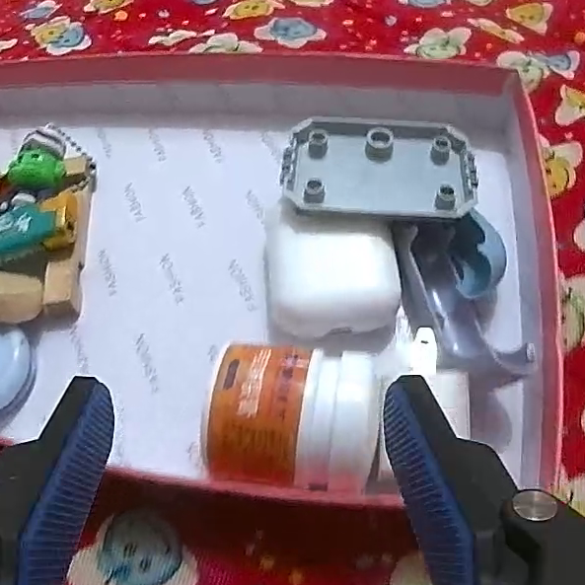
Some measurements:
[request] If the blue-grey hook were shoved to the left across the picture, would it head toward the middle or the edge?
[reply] the middle
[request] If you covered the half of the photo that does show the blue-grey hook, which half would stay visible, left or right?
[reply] left
